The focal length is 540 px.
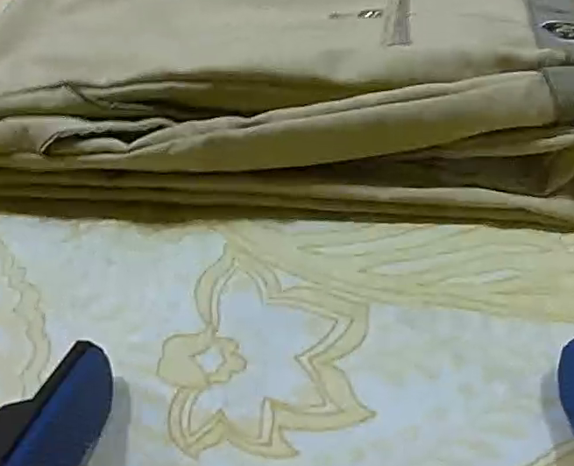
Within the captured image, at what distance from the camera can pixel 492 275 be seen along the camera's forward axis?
134 millimetres

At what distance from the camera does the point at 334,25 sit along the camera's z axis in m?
0.224

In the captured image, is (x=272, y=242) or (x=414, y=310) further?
(x=272, y=242)

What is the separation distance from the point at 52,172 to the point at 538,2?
0.775ft

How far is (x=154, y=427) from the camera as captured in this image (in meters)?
0.108

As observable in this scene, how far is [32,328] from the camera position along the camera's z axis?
13.0cm

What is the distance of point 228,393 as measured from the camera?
11.4cm

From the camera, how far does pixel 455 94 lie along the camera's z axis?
0.137 m

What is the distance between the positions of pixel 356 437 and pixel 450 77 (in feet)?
0.331

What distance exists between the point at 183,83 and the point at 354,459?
0.112 m

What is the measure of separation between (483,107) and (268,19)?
0.445 feet

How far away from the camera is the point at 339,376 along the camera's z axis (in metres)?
0.115

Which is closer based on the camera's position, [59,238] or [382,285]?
[382,285]

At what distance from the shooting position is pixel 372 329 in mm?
124

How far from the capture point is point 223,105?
15.6 centimetres

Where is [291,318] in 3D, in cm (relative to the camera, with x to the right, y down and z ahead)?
(0.1, 2.1, 12.9)

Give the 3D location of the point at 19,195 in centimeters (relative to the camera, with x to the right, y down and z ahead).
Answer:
(-9.4, -1.2, 17.2)

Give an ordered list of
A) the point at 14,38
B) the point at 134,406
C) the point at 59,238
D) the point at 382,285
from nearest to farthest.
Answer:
the point at 134,406 < the point at 382,285 < the point at 59,238 < the point at 14,38

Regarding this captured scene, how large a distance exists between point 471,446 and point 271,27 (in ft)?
0.630

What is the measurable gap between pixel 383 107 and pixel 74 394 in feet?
0.339

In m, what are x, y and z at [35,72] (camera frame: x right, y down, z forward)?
(-0.114, -0.069, 0.214)

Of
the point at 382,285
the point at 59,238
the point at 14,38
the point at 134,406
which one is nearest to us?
the point at 134,406
